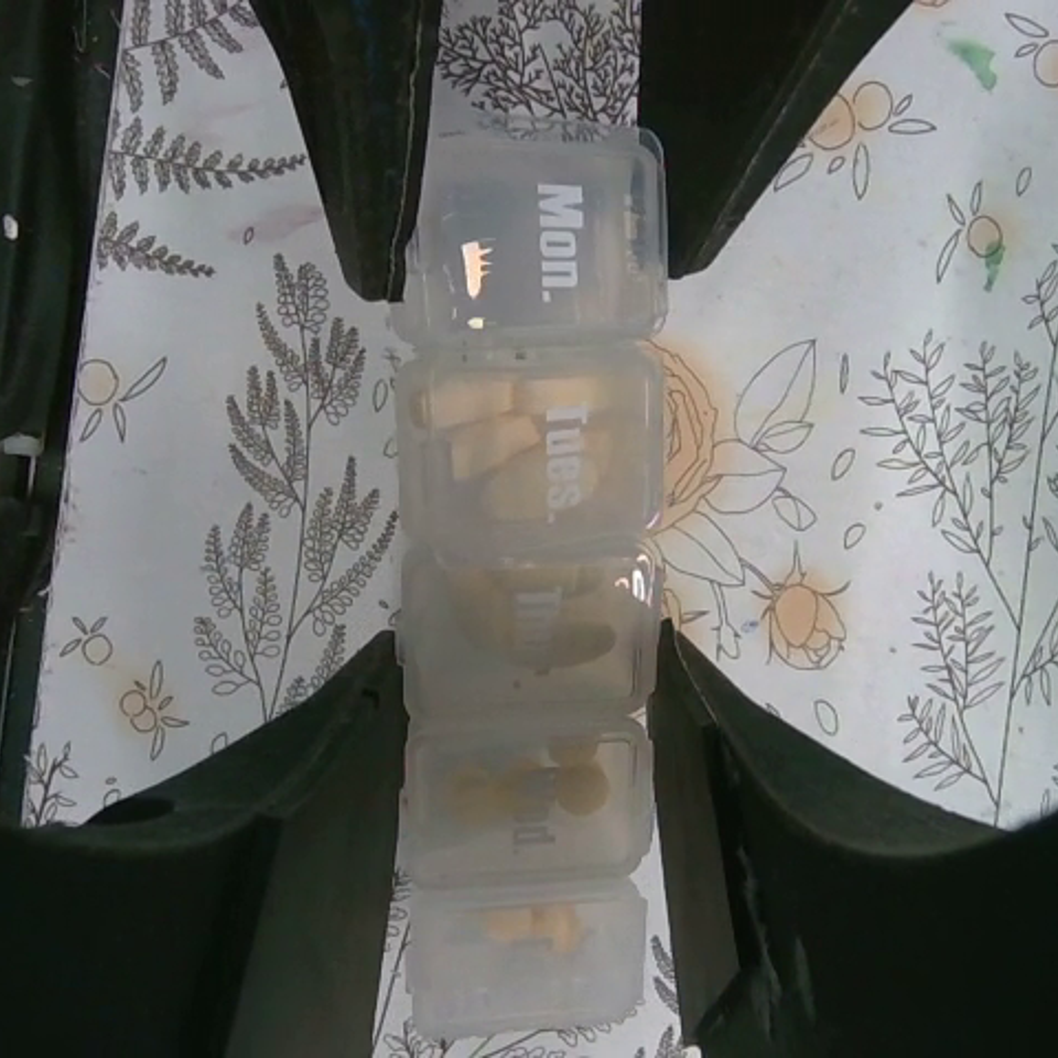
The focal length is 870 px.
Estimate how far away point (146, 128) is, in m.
0.163
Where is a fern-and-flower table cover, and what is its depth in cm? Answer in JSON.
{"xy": [953, 534], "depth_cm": 18.7}
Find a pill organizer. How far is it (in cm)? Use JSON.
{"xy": [503, 959], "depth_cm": 14.5}
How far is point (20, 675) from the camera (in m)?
0.170
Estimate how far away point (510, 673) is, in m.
0.134
